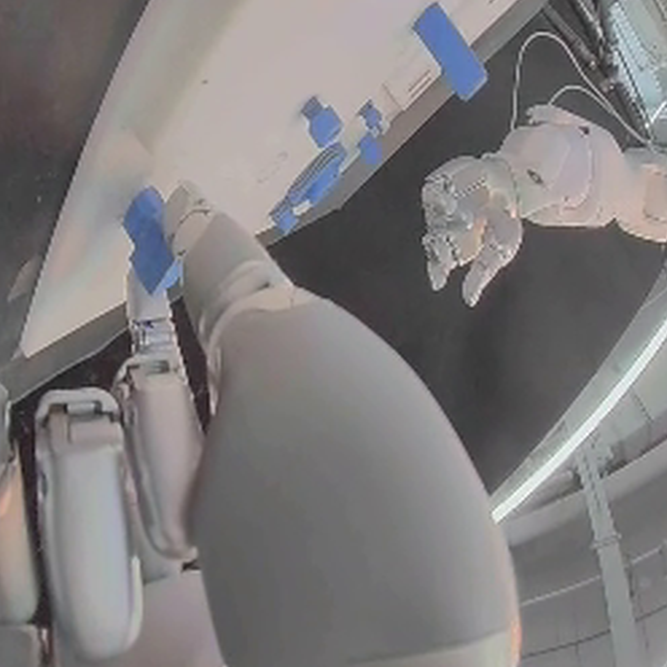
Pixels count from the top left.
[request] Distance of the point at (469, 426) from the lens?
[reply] ~131.3 cm
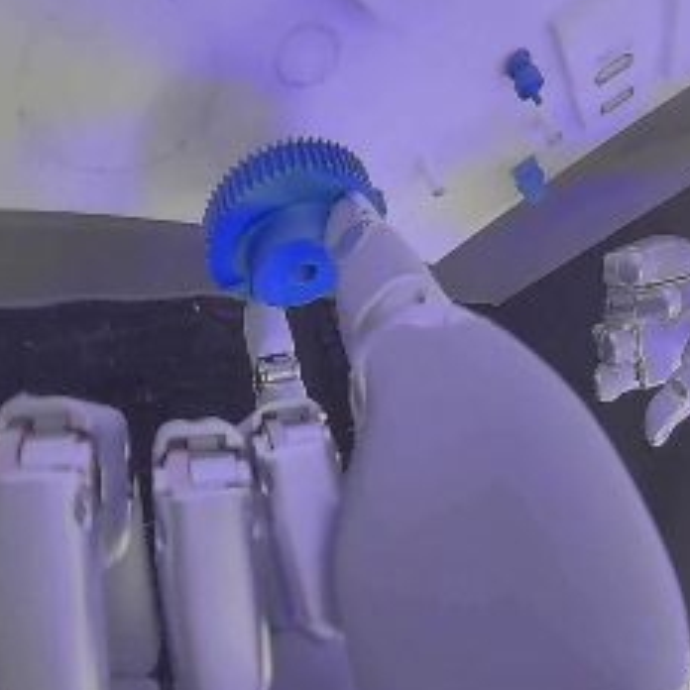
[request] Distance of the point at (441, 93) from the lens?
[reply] ~16.7 cm
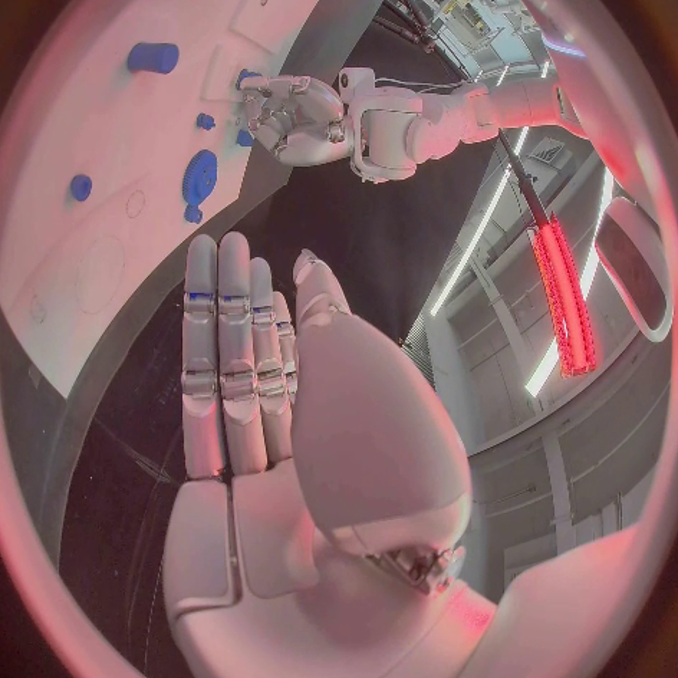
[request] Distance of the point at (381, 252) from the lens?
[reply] ~113.7 cm
